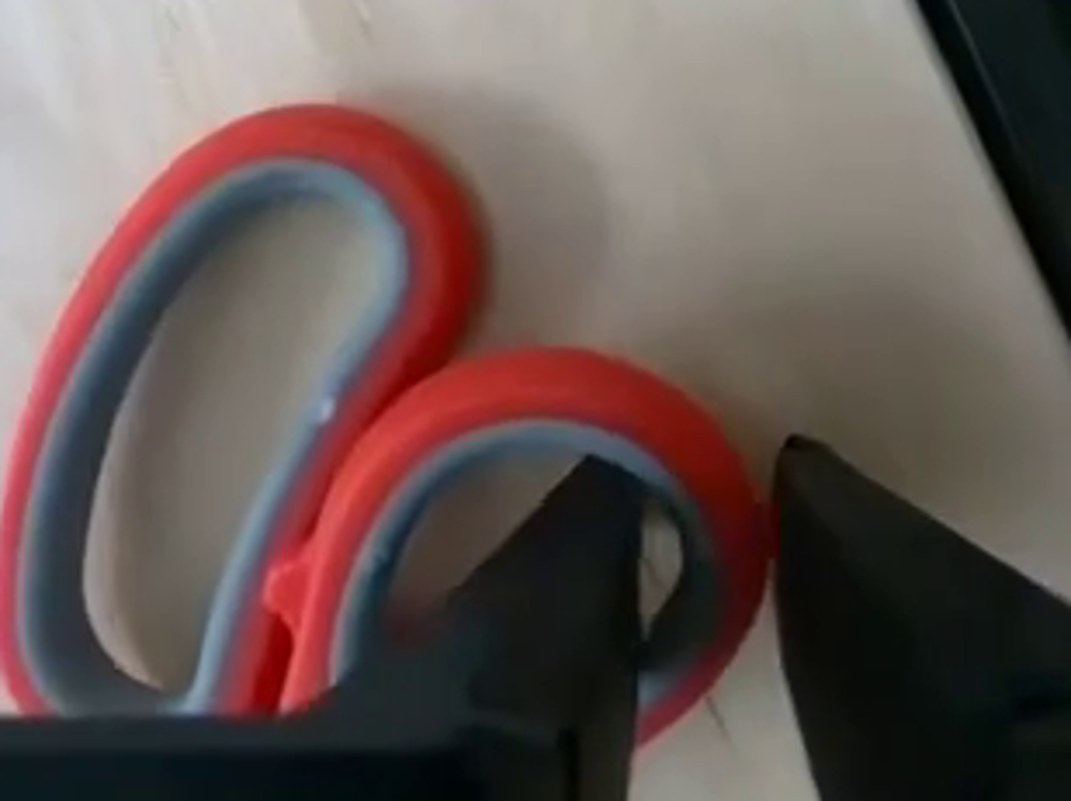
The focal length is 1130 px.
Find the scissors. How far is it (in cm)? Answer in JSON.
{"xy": [417, 414], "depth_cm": 9.5}
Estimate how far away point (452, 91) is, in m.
0.104
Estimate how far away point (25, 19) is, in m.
0.109
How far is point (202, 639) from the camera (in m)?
0.113
